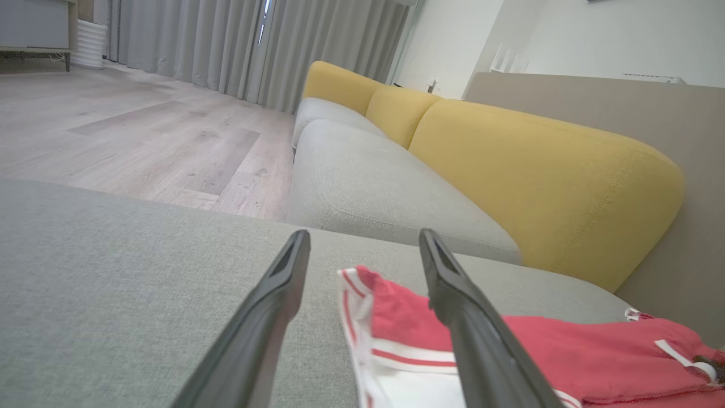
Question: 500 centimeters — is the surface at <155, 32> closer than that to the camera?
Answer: Yes.

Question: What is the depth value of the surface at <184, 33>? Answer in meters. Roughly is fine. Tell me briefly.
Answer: Measured from the camera, the surface at <184, 33> is 2.77 meters away.

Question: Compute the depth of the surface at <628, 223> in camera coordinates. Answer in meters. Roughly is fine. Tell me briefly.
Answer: In this image, the depth of the surface at <628, 223> is roughly 0.63 meters.

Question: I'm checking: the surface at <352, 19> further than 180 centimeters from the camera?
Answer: Yes.

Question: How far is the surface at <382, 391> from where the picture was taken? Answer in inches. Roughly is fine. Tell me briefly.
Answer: The camera sees the surface at <382, 391> at a depth of 7 inches.

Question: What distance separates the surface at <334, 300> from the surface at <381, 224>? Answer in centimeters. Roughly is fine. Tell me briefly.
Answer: Between the surface at <334, 300> and the surface at <381, 224>, the distance is 32 centimeters.

